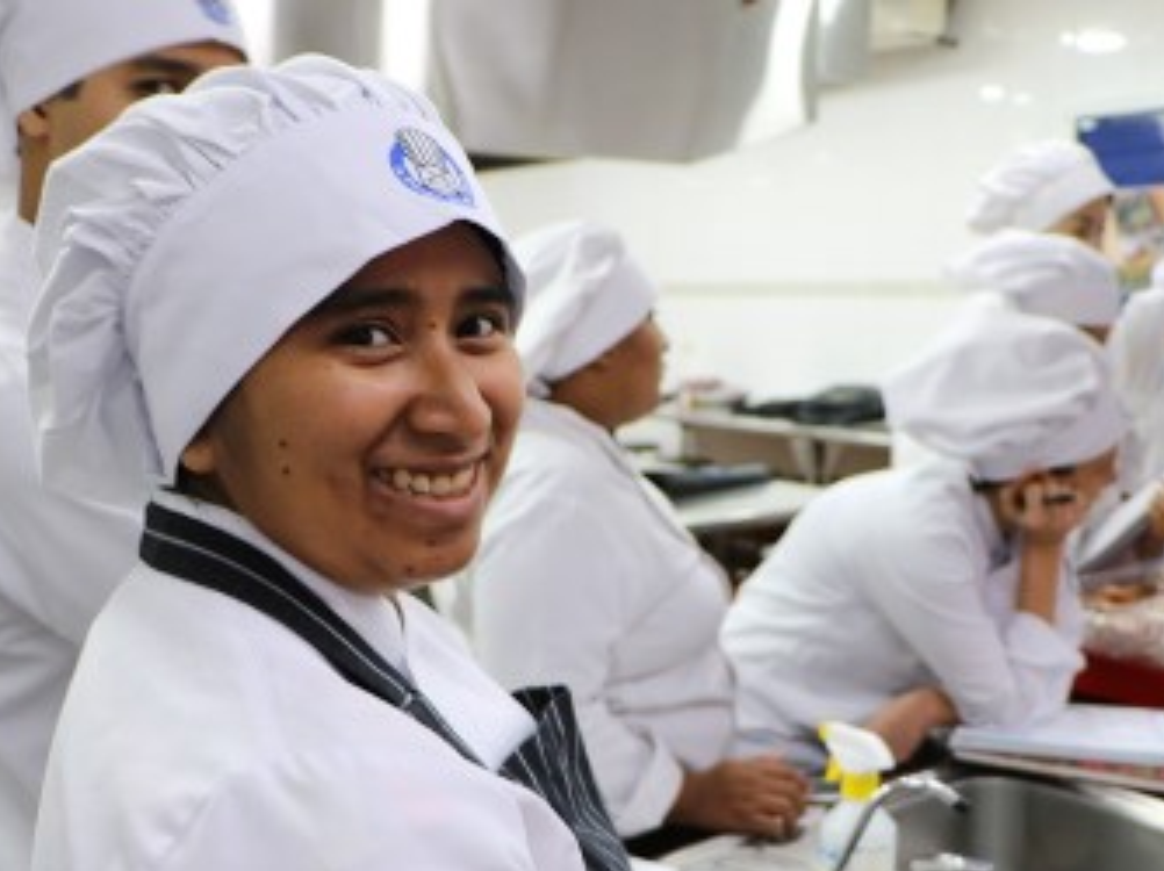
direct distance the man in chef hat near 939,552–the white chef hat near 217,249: 1.06 m
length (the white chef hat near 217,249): 0.30 m
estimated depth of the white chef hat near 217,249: 0.92 m
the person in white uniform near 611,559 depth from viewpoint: 1.58 m
